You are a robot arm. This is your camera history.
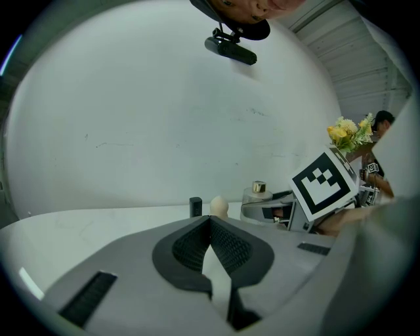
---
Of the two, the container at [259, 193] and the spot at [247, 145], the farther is the spot at [247, 145].
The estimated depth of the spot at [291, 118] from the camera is 34.4 centimetres.
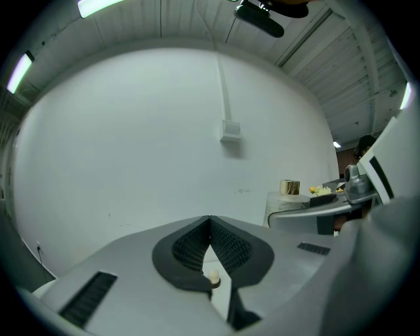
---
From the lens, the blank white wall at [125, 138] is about 33.7 centimetres away.
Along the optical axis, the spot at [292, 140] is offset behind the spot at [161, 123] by 18.3 centimetres.
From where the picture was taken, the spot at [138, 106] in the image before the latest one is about 21.8 centimetres away.
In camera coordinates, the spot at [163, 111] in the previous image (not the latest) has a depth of 23.8 centimetres.
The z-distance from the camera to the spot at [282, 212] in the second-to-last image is 12.1 centimetres.
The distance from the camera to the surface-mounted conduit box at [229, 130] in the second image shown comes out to 39.7 centimetres.
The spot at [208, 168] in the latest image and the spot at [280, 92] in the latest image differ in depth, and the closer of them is the spot at [208, 168] in the latest image.
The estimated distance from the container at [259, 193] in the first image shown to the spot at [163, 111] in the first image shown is 32.0 centimetres.
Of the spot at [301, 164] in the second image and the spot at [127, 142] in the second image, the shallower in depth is the spot at [127, 142] in the second image.
